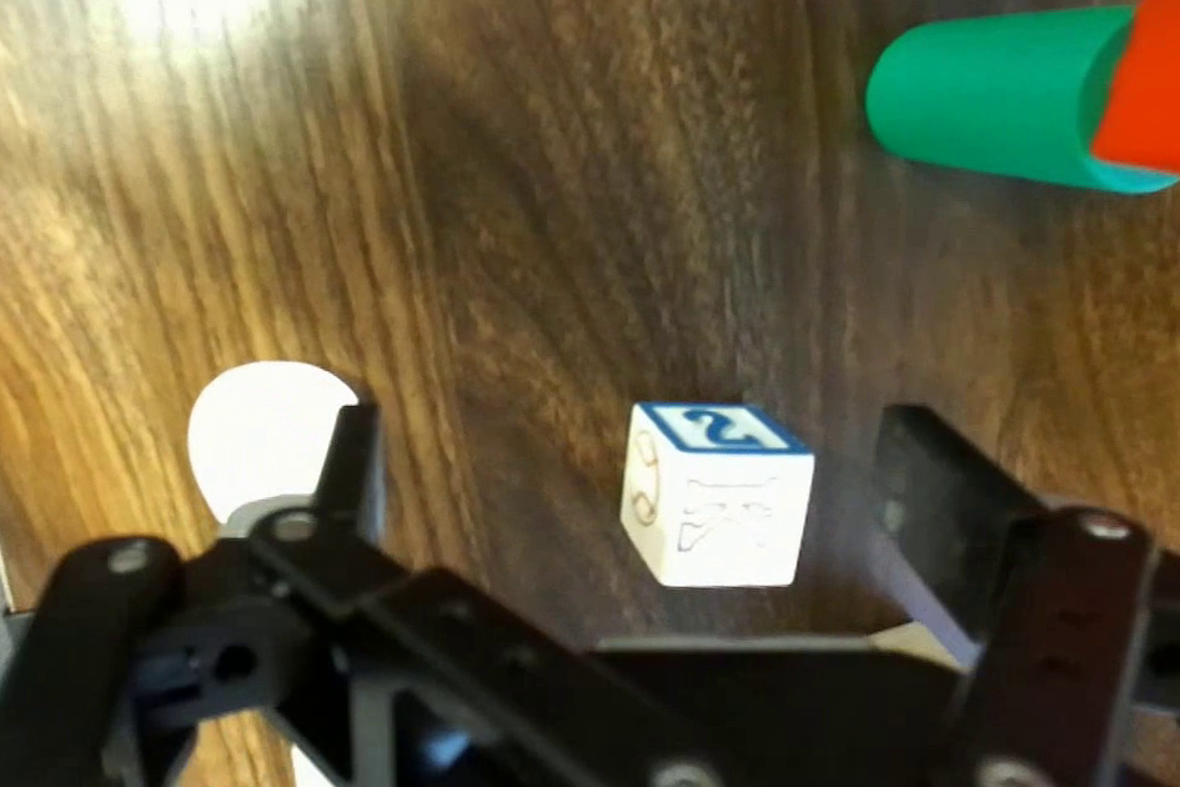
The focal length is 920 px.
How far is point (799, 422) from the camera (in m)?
0.220
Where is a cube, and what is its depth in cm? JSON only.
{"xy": [716, 464], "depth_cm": 18.7}
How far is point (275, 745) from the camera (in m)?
0.229
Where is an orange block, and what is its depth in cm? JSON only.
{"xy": [1171, 129], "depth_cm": 13.0}
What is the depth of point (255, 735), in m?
0.227
